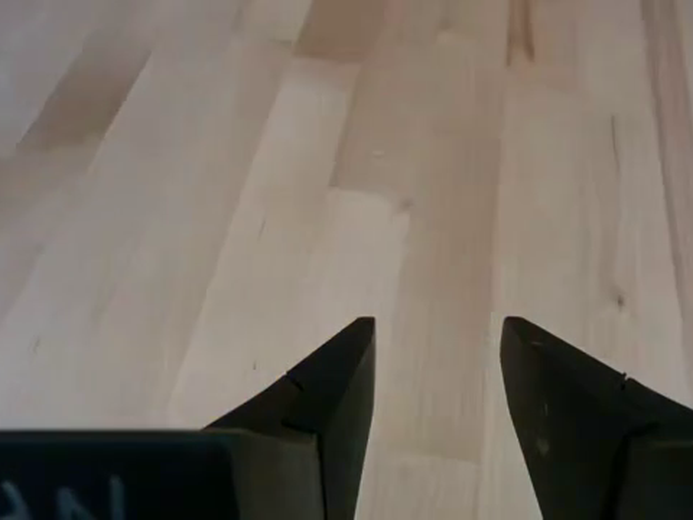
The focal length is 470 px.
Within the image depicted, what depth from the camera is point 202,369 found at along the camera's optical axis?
0.223 metres

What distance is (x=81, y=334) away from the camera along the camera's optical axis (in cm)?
23.7

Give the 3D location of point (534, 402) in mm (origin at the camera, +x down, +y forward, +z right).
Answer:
(26, 81, 34)

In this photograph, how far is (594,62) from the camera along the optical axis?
299mm

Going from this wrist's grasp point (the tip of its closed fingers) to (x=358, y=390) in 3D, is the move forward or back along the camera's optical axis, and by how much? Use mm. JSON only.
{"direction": "back", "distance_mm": 21}

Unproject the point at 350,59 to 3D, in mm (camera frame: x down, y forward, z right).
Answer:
(-134, 314, 3)

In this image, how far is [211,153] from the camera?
0.284m

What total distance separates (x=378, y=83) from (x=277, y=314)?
0.545 feet

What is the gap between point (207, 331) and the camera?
23.2cm

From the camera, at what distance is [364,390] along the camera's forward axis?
0.092m

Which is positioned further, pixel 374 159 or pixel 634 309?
pixel 374 159

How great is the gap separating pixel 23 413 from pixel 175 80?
21.0cm

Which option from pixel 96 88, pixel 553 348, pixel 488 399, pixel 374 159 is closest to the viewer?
pixel 553 348

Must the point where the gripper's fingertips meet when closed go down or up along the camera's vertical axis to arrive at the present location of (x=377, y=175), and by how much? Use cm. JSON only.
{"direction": "up", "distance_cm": 6.8}

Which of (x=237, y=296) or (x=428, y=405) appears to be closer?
(x=428, y=405)

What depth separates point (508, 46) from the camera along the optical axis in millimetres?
311

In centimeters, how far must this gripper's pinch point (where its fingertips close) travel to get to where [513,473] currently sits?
11.9

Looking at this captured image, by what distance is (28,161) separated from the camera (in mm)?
291

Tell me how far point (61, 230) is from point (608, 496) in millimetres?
283

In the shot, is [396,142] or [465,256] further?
[396,142]

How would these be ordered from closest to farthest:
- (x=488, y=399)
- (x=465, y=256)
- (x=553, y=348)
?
(x=553, y=348) < (x=488, y=399) < (x=465, y=256)

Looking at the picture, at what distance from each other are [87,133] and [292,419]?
295mm

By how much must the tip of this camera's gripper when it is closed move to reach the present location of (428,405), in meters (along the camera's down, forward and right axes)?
(0.045, 0.099, 0.015)

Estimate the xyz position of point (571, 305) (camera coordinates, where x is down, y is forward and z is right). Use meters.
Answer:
(0.023, 0.222, 0.112)

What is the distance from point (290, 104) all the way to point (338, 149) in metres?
0.048

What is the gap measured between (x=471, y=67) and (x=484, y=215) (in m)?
0.118

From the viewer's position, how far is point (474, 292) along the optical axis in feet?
0.753
